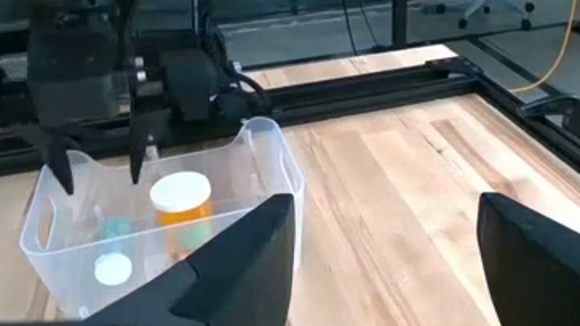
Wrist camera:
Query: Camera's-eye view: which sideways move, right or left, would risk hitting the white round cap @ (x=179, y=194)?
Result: Left
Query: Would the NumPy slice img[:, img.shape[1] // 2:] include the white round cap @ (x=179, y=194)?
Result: No
